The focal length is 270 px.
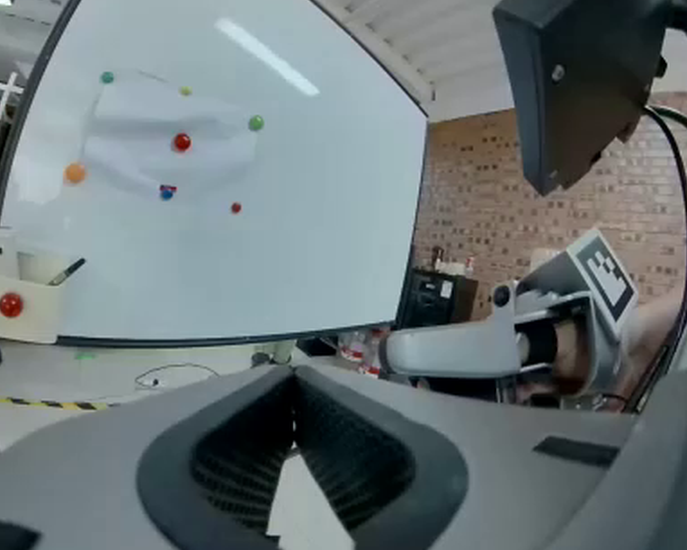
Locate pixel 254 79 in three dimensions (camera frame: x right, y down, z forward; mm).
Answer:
(-184, -422, 470)

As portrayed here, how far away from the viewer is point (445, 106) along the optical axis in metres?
2.54

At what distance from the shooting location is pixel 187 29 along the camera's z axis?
32.8cm

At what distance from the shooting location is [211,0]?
33.5 cm

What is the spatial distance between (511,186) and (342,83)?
2.04m

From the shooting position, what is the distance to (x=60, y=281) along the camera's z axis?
0.836 feet

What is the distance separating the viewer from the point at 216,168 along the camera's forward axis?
1.523ft

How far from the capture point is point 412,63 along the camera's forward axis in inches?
91.41

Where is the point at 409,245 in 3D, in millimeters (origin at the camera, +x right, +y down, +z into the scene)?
(286, -124, 1182)

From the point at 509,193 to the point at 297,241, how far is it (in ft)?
7.18

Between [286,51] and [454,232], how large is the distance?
7.529ft

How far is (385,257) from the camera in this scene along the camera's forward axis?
3.452ft

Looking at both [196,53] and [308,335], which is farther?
[308,335]

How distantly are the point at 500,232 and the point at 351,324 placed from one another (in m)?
1.85

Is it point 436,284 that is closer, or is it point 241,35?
point 241,35

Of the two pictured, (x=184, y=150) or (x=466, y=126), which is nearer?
(x=184, y=150)

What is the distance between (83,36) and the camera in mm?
201

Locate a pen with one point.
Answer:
[63,270]
